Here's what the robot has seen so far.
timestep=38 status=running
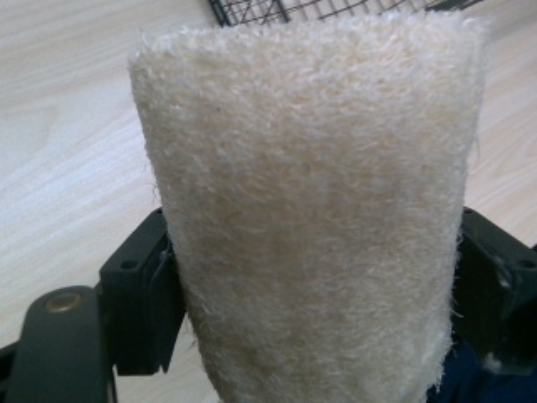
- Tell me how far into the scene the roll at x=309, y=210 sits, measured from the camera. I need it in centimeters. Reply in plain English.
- 5.5 cm from the camera.
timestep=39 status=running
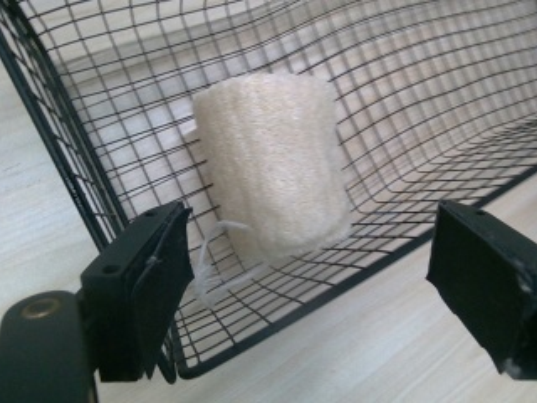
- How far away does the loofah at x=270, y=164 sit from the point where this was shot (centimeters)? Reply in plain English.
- Depth: 14.5 cm.
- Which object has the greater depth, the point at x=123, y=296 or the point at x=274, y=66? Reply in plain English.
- the point at x=274, y=66
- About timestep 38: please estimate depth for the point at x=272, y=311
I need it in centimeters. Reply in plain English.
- That's 6.4 cm.
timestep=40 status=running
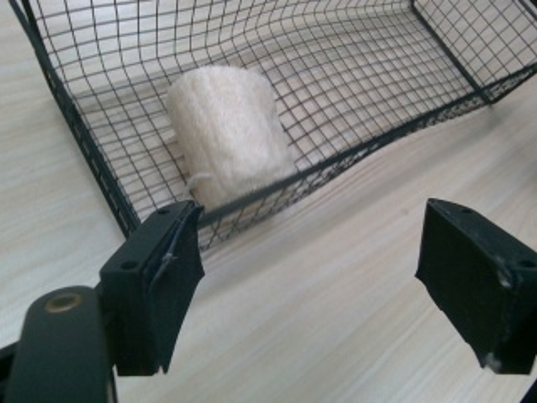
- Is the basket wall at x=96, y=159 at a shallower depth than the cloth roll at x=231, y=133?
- Nope.
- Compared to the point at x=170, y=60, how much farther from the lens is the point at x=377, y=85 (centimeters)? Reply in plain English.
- It's 5.6 cm farther away.
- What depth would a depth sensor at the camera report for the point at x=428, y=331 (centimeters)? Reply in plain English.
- 25.3 cm from the camera.
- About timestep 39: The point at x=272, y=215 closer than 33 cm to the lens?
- Yep.
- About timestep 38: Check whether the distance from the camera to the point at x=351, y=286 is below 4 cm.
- Nope.
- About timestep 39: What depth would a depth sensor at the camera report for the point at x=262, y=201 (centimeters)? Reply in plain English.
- The camera is 14.7 cm from the point at x=262, y=201.
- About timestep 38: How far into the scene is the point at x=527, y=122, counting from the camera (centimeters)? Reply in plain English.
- Estimated at 31.2 cm.
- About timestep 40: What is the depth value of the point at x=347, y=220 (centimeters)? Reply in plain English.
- It's about 26.9 cm away.
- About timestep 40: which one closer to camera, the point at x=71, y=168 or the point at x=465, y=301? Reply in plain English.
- That would be the point at x=465, y=301.
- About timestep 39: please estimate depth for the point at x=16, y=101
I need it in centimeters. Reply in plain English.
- 17.2 cm or so.
